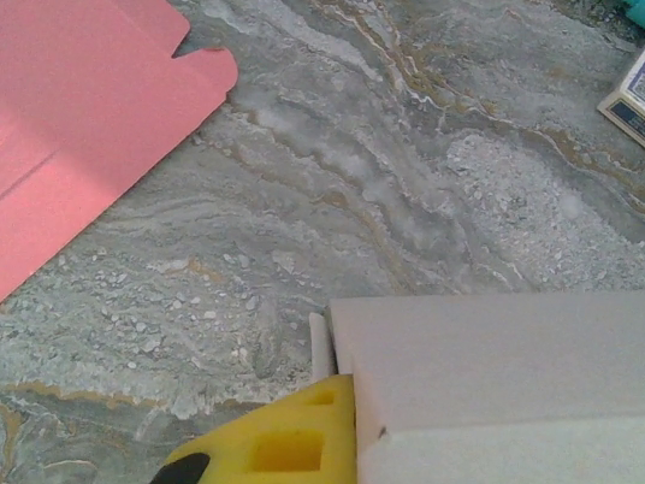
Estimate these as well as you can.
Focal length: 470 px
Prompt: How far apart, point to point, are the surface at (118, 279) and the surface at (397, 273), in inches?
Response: Roughly 4.3 in.

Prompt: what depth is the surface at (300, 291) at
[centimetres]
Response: 18.8 cm.

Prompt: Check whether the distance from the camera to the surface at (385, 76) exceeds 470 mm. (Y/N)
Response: N.

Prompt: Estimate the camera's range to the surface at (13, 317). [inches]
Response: It's 6.8 in away.

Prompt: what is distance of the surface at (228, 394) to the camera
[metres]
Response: Close to 0.175 m.

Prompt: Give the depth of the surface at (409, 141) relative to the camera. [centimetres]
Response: The depth is 21.3 cm.

